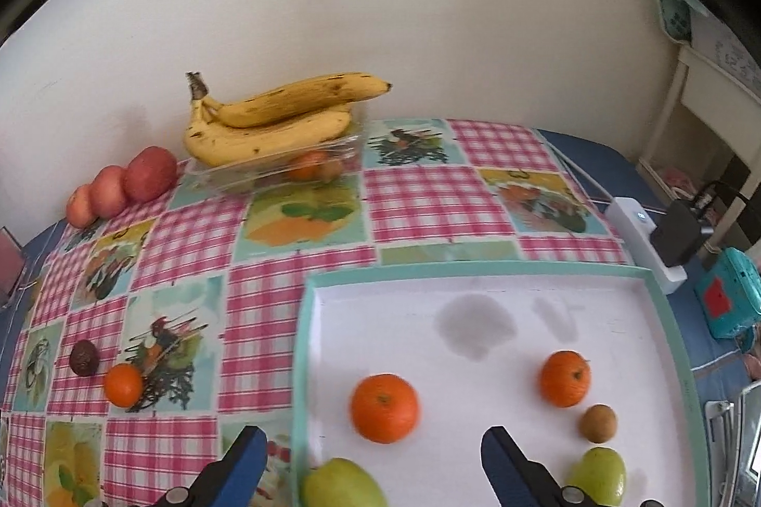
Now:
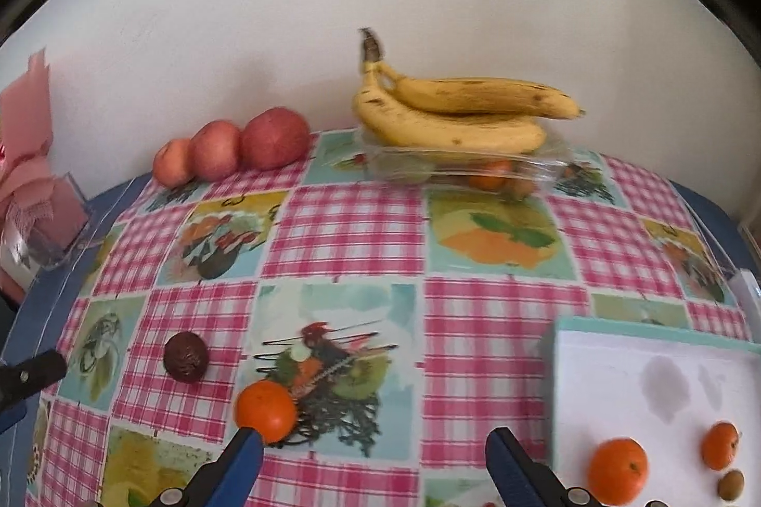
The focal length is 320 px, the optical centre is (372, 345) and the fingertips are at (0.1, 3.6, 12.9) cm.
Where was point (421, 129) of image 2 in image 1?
[228, 148]
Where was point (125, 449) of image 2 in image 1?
[55, 436]
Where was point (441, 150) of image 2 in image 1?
[246, 160]
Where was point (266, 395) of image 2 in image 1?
[117, 373]
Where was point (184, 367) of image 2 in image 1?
[80, 365]
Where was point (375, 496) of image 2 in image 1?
[191, 439]
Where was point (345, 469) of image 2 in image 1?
[172, 421]
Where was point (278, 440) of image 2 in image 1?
[132, 406]
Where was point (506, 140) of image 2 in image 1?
[302, 135]
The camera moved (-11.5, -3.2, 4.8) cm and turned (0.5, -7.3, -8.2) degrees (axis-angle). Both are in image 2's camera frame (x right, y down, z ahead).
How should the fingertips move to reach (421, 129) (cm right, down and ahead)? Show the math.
Same point in image 1: (228, 148)
Lens distortion: too large to triangulate
Depth by eye: about 20.5 cm
Right of the camera: about 3.8 cm
Down from the camera: about -16.8 cm
From the fingertips = (right, down, depth) - fingertips = (3.8, -16.8, 20.5) - (0.1, 3.6, 12.9) = (3.7, -20.4, 7.6) cm
Between the fingers? no
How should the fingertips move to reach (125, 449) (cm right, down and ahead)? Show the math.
Same point in image 1: (55, 436)
Lens distortion: too large to triangulate
Depth by eye: about 18.6 cm
Right of the camera: about -19.4 cm
Down from the camera: about 8.2 cm
From the fingertips = (right, down, depth) - fingertips = (-19.4, 8.2, 18.6) - (0.1, 3.6, 12.9) = (-19.5, 4.6, 5.7) cm
Between the fingers? no
